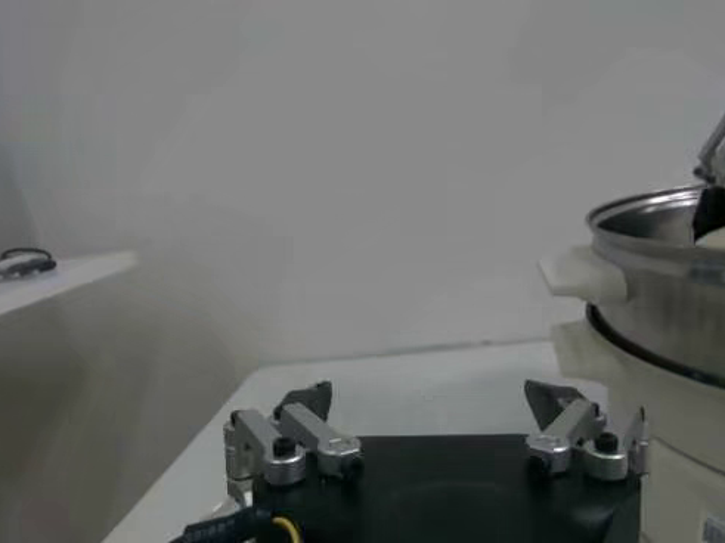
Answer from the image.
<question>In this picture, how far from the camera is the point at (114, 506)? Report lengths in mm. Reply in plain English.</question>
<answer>The estimated depth of the point at (114, 506) from the camera is 889 millimeters.</answer>
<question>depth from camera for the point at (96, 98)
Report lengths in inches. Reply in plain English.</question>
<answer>Along the camera's viewing axis, the point at (96, 98) is 28.0 inches out.</answer>
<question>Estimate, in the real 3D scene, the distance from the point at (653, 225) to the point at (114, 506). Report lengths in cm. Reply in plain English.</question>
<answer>Taking depth into account, the point at (653, 225) and the point at (114, 506) are 96.1 centimeters apart.</answer>
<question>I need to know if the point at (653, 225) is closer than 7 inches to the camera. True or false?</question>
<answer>False</answer>
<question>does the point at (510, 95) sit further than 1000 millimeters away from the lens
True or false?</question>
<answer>False</answer>
